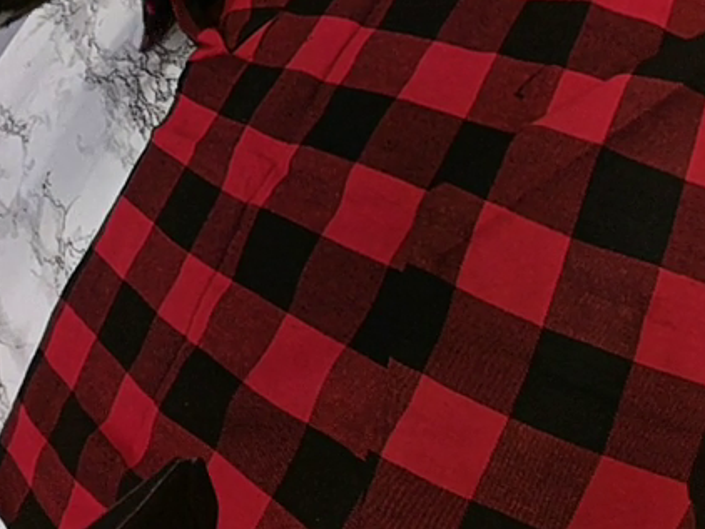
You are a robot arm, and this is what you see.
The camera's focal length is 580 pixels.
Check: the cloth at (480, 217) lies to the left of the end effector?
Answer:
No.
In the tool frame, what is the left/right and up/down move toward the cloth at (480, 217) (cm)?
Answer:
1.8 centimetres to the right; 2.1 centimetres down.
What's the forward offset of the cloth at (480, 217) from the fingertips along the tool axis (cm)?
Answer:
About 14.8 centimetres.
